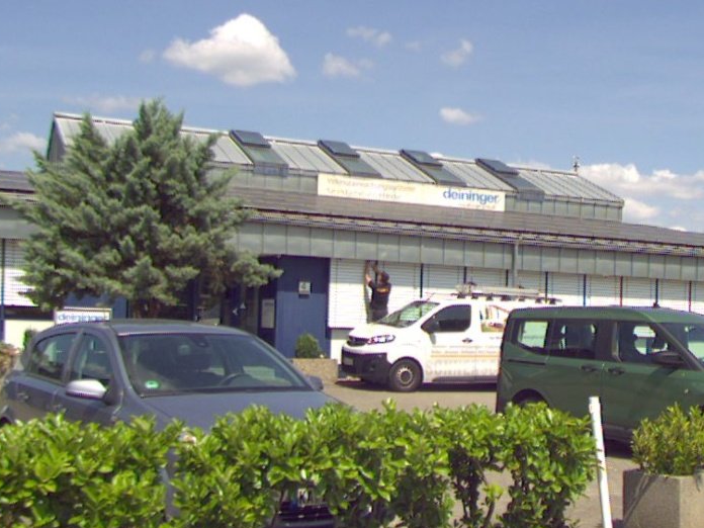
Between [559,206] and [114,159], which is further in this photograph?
[559,206]

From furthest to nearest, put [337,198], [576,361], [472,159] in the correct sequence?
[472,159], [337,198], [576,361]

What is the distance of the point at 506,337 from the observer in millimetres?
13109

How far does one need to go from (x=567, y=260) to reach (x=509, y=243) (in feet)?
5.68

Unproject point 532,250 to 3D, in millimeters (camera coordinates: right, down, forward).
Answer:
(4326, -298, 23732)

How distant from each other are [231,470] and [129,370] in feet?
9.90

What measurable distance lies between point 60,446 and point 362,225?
17.7m

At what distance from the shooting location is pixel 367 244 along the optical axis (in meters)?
22.1

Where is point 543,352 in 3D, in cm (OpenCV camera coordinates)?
(245, 108, 1258)

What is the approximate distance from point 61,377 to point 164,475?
301cm

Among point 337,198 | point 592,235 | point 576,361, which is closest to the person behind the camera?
point 576,361

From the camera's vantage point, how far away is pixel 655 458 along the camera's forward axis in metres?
7.04

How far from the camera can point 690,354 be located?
1089 cm

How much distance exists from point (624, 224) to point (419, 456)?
83.8 ft

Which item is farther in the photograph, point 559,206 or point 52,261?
point 559,206

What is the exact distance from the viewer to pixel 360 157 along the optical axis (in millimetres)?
32435

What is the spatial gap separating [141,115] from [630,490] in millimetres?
10531

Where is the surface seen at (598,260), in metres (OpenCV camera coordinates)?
(6.09, -0.08, 24.45)

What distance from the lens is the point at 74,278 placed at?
14.8 metres

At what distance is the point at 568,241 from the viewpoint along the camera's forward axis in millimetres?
23971

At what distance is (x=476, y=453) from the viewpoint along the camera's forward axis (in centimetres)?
578

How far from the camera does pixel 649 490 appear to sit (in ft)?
23.0

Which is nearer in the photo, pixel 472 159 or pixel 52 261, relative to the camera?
pixel 52 261
